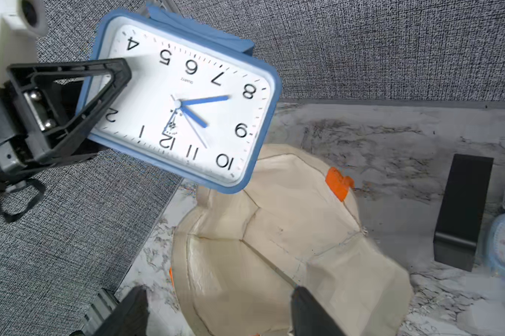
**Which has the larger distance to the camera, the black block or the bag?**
The bag

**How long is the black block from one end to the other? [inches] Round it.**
6 inches

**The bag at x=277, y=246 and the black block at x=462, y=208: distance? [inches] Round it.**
11 inches

